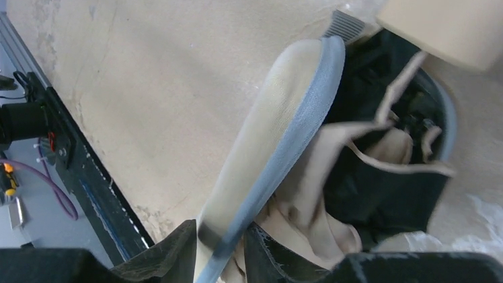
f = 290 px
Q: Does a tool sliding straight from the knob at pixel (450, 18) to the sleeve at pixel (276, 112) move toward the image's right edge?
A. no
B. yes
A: A. no
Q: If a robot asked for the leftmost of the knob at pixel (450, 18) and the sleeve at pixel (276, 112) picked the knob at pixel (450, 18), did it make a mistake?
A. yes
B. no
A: A. yes
